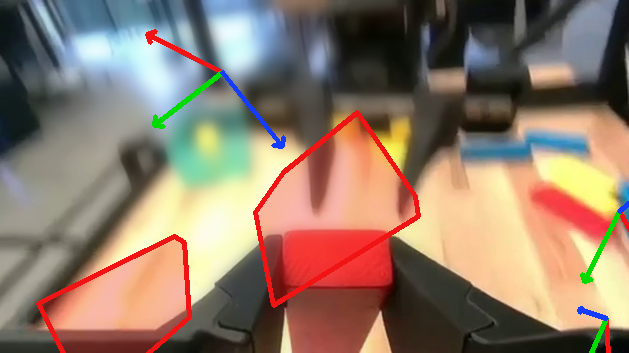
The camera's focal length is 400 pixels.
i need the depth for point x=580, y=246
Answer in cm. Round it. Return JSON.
{"result_cm": 42}

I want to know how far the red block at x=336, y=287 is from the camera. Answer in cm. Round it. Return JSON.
{"result_cm": 9}

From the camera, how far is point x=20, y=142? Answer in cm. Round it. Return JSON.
{"result_cm": 326}

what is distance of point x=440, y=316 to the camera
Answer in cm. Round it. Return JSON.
{"result_cm": 7}

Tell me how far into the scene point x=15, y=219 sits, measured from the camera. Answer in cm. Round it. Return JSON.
{"result_cm": 231}

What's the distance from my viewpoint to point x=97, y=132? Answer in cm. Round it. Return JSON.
{"result_cm": 326}

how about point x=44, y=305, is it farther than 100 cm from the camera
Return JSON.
{"result": false}

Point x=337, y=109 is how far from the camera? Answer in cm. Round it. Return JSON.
{"result_cm": 28}

